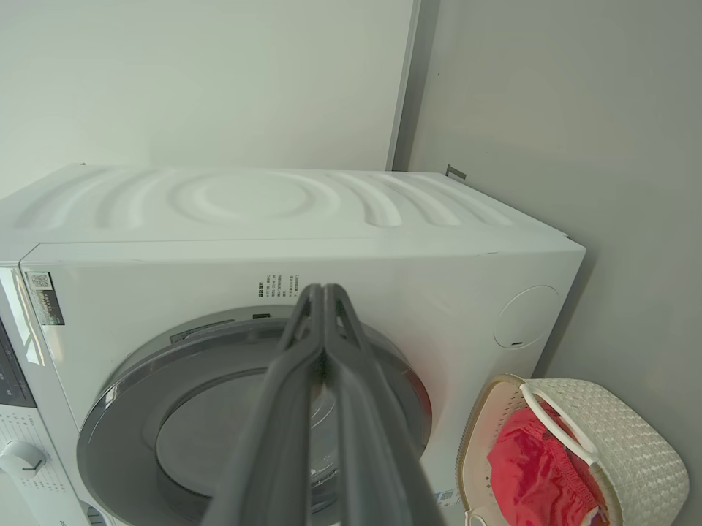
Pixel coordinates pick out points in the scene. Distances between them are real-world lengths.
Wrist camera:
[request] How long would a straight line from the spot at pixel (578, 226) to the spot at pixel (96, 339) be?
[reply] 26.6 inches
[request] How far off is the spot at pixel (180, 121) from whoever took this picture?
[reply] 33.6 inches
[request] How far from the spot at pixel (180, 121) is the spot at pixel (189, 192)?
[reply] 14.9 inches
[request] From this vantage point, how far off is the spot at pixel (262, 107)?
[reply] 35.2 inches
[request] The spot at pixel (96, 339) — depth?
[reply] 15.5 inches
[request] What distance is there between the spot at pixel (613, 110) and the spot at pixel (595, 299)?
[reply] 10.0 inches
